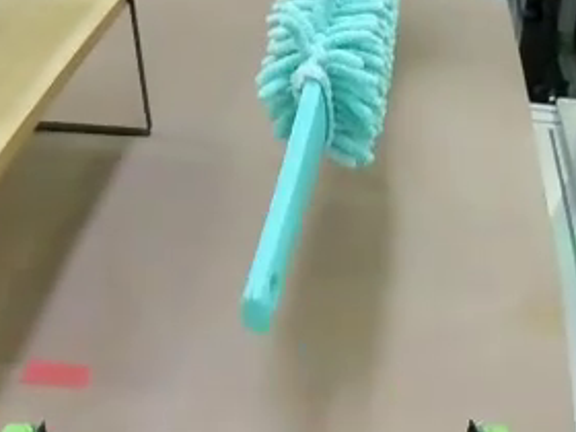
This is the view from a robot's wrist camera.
further back: the point at (402,145) or the red scrap near (56,373) = the point at (402,145)
the point at (108,219) z distance from camera = 64.9cm
depth to the point at (572,1) = 230.4cm
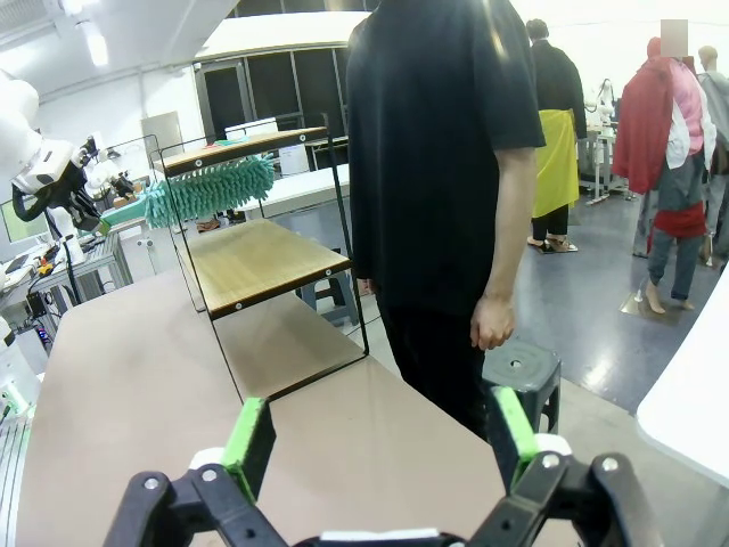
further back: the point at (649,96) or the point at (714,310) = the point at (649,96)
the person near (444,171) z distance from camera = 62.9cm
depth to the point at (635,339) = 168.8cm
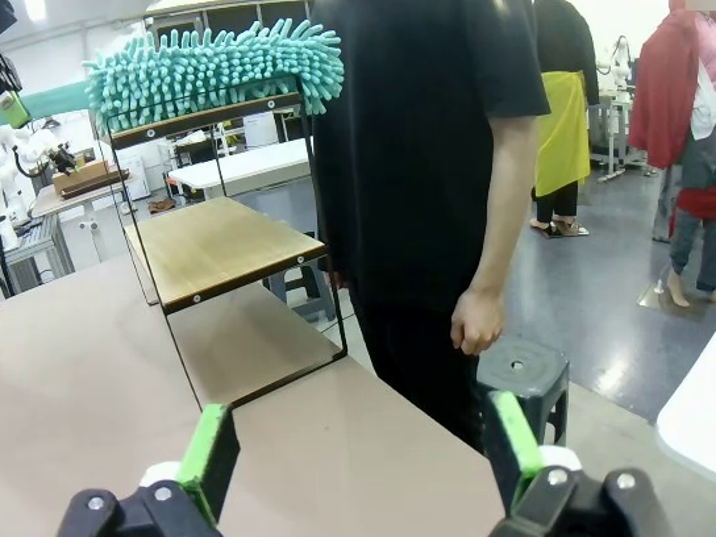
further back: the shelf near (217,248) or the point at (278,129) = the point at (278,129)
the point at (4,199) z distance from camera = 204.1cm
depth to the point at (346,392) = 55.7cm
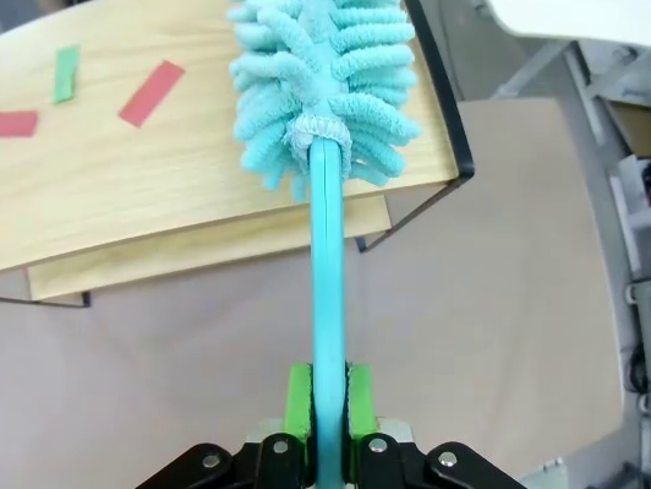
further back: the teal microfibre duster near (317,61) or the point at (444,369) = the point at (444,369)
the point at (411,269) z distance from camera = 62.3cm
depth to the point at (579,277) = 65.2cm
